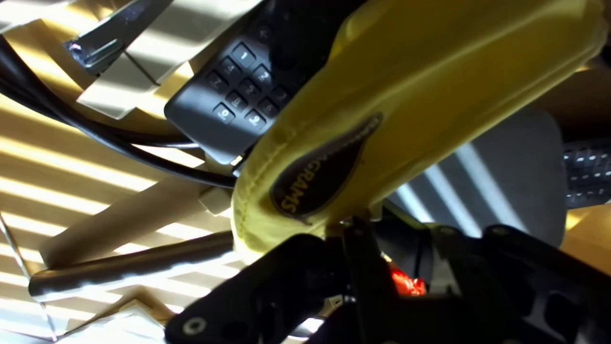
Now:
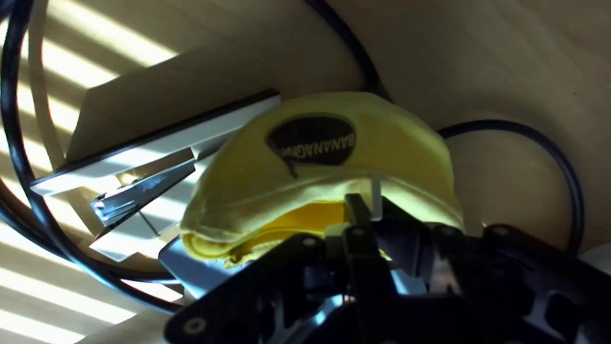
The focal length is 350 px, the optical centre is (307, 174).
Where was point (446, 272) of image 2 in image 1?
on the gripper
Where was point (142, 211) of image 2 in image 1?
[129, 52]
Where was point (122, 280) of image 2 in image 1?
[133, 144]
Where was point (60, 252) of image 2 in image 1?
[54, 115]
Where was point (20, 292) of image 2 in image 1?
[29, 162]
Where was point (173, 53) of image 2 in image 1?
out of view
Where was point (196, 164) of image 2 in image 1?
out of view
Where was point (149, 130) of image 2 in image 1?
out of view
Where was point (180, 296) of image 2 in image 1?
[202, 162]
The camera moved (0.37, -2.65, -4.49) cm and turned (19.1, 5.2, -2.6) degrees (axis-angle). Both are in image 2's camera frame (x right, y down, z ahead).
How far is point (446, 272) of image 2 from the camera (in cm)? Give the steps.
Match in image 1: it moves with the camera, so can't triangulate
Estimated depth: about 9.8 cm
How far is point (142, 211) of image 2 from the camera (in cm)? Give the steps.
Match in image 1: (129, 52)
Lens distortion: small
Without the rotation = (129, 52) rotated by (-19.1, -5.2, 2.6) degrees = (103, 162)
Disparity in y = 162 - 211 = -49 px
Pixels from centre = 162 - 174 = -12 px
Depth = (focal length * move down - pixels from centre * move ahead) / disparity = (350 * (-2.65) - (-12) * (-4.49)) / (-49) = (-927.5 - 53.88) / (-49) = -981.38 / (-49) = 20.0 cm
